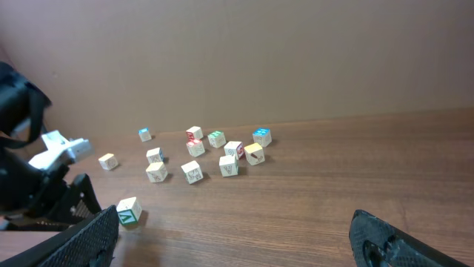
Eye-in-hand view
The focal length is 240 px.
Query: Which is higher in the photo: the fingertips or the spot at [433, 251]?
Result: the fingertips
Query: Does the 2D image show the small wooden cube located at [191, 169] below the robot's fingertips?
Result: no
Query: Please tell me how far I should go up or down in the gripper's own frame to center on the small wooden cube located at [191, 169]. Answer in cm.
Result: 18.3 down
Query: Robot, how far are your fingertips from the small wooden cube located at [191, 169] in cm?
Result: 37.5
